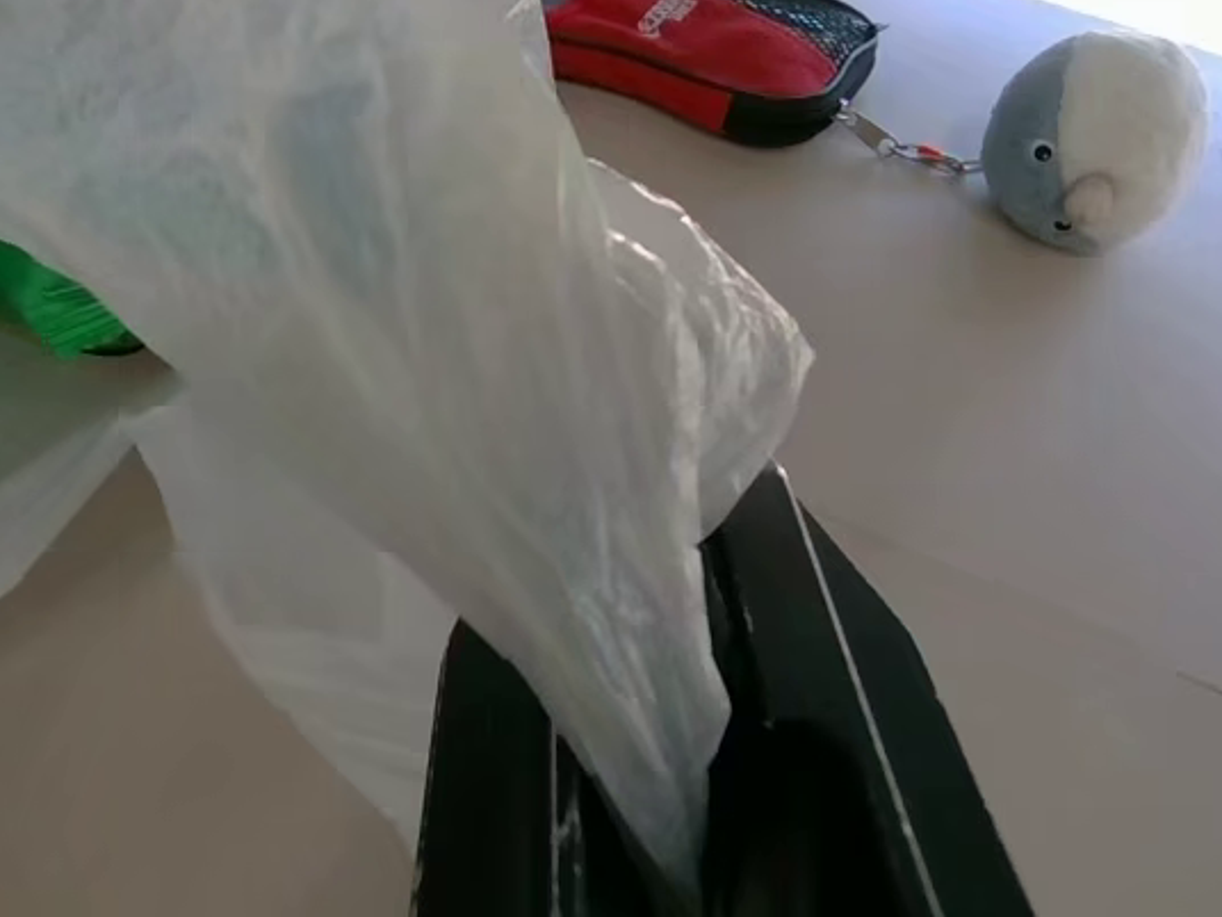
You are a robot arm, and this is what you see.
<question>will need to grip the small grey plush toy, how wide is it
Measure in millimeters. Answer in JSON.</question>
<answer>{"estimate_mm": 69}</answer>
